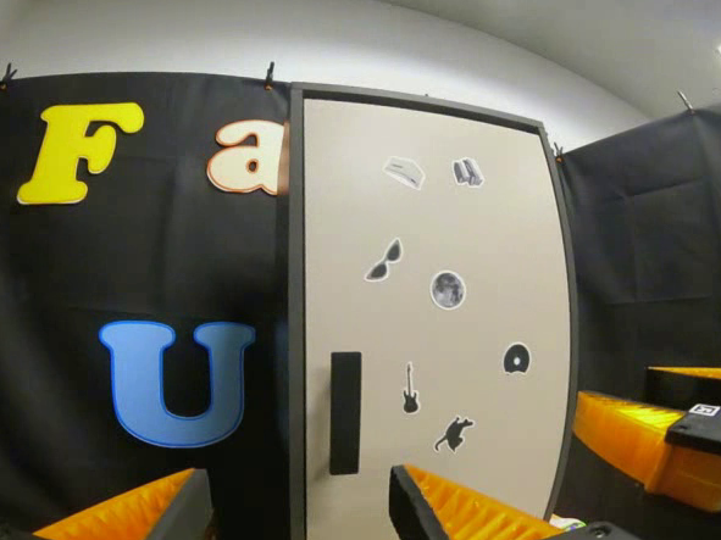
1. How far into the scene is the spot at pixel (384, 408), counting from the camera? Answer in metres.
about 0.402 m
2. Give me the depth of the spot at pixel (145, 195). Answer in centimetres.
about 76.3 cm
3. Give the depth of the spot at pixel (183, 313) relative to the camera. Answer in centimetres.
about 75.4 cm
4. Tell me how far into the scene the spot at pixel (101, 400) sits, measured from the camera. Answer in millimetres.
about 624 mm
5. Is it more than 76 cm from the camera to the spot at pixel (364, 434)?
no
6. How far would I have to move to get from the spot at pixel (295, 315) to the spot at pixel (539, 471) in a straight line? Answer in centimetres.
about 41.6 cm
